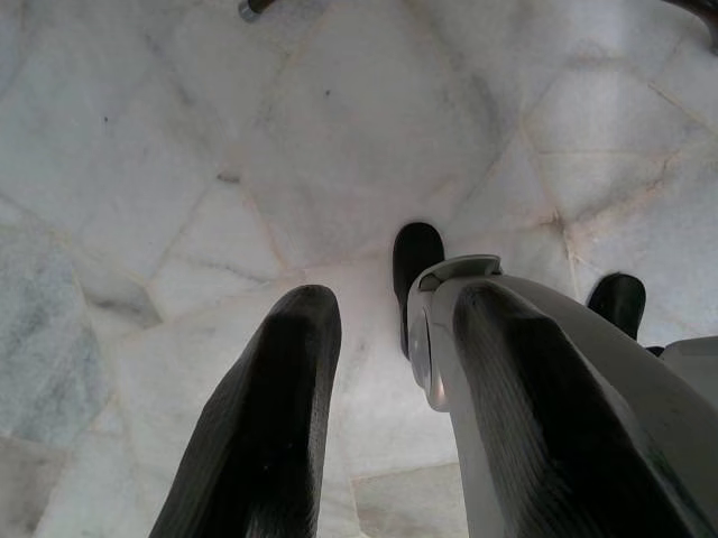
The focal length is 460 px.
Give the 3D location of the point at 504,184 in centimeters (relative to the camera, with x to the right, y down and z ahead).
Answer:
(20.1, -11.6, 63.7)

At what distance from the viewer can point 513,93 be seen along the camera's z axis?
628 millimetres

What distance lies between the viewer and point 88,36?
0.65 metres

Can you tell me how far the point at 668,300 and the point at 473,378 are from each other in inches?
27.35

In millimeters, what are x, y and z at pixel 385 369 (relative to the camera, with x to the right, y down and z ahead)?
(35, 151, 665)

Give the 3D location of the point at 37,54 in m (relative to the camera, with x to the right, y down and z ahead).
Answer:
(-0.469, -0.307, 0.652)

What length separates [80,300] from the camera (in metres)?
0.68

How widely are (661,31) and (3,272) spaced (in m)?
1.01

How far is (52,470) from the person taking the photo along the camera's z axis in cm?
70.7

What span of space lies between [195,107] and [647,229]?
2.184 ft

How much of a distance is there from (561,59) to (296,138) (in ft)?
1.26

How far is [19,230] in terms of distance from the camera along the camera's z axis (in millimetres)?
675

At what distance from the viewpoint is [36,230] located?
0.67 m

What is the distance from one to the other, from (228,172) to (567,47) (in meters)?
0.51

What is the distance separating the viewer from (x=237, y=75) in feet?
2.09

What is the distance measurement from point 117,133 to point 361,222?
0.38 meters

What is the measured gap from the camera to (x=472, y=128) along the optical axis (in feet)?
2.08

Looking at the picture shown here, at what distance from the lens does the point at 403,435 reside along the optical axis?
672 mm
